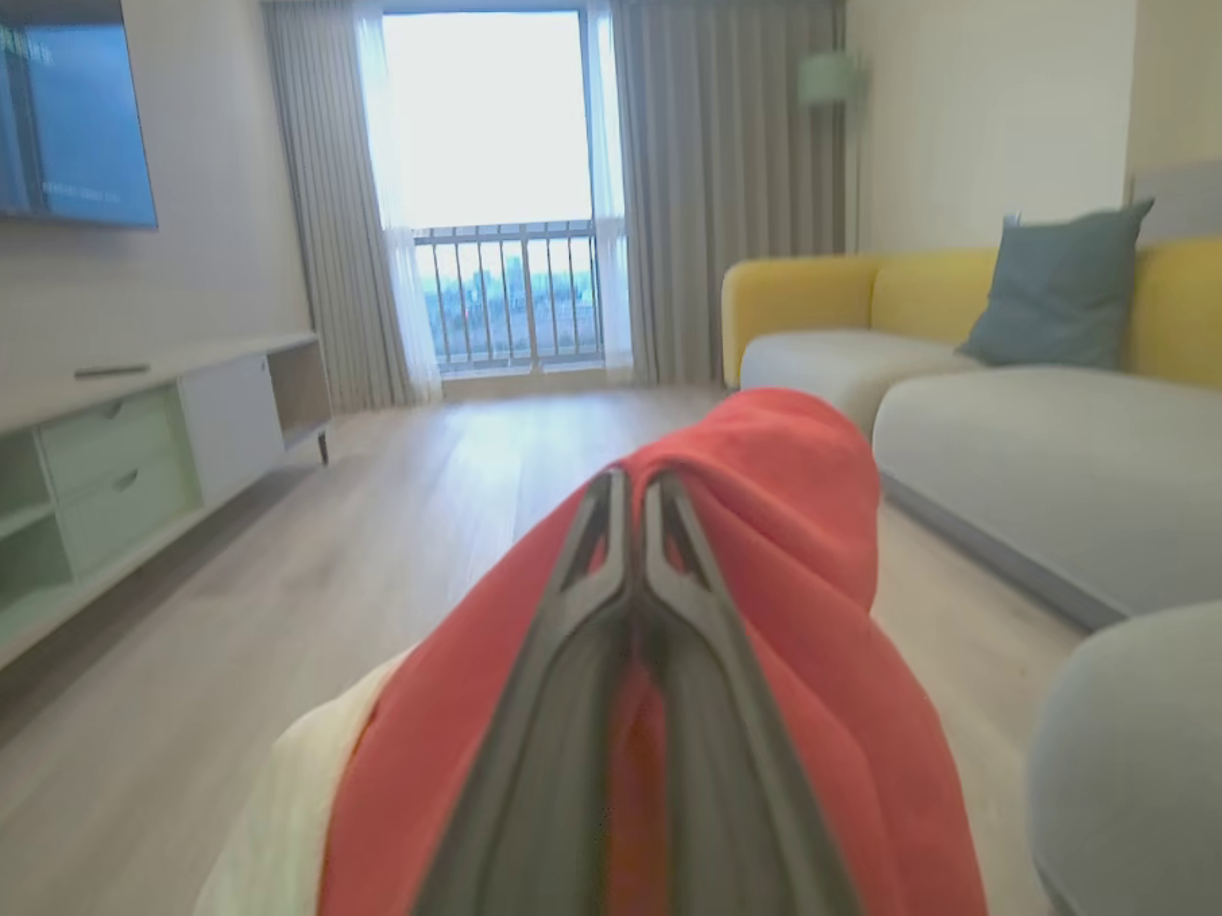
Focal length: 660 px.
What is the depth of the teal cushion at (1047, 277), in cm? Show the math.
Actual size ~ 36.1 cm
Opposite edges: (996, 267), (1132, 294)
Apparent size = sqrt((1132 - 996)**2 + (294 - 267)**2) = 139 px
Distance = focal length * actual size / apparent size = 660 * 36.1 / 139 = 171.4 cm
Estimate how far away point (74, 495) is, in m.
1.16
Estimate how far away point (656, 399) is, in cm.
322.7
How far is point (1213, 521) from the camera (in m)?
0.86
